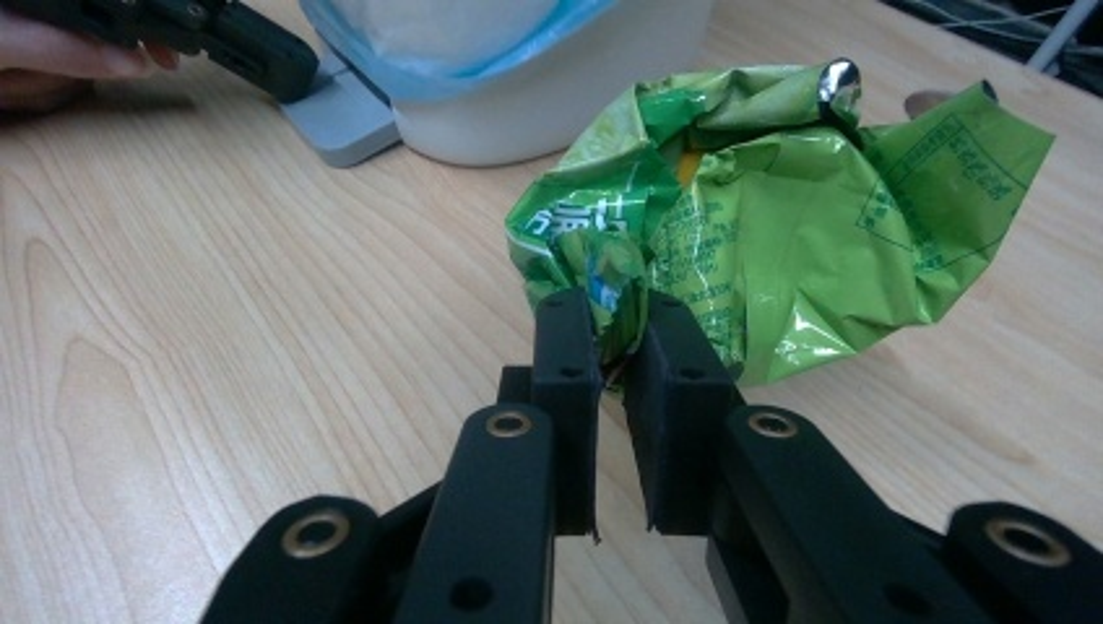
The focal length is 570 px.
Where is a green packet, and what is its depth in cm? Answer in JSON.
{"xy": [818, 224], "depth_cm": 12.2}
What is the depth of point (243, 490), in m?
0.166
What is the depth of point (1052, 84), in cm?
32.1
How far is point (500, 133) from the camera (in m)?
0.237
